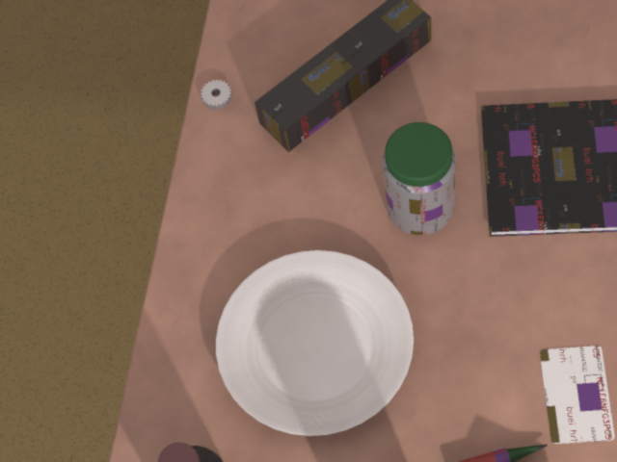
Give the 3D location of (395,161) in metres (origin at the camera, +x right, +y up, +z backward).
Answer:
(0.075, 0.060, -1.157)

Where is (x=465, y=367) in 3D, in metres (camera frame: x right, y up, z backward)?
(0.138, -0.120, -1.185)

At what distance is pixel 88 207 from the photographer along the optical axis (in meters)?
2.150

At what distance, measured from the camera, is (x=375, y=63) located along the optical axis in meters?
1.289

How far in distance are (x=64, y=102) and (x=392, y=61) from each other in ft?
3.454

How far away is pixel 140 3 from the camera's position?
2.317 metres

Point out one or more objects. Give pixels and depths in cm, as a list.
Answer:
- plate (314, 343): 120.4 cm
- gear (214, 89): 132.8 cm

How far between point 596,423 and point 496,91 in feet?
1.127

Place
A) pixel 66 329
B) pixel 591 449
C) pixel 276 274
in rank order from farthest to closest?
pixel 66 329 > pixel 276 274 > pixel 591 449

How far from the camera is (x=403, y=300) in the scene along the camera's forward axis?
47.03 inches

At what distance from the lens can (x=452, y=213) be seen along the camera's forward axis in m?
1.242

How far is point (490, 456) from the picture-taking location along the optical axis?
113.3 centimetres

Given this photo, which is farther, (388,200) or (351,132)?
(351,132)

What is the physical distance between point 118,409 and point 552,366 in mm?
968

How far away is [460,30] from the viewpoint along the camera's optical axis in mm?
1341

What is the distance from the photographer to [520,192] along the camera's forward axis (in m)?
1.245

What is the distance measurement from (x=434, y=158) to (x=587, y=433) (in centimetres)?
27.0

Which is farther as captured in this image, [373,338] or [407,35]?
[407,35]
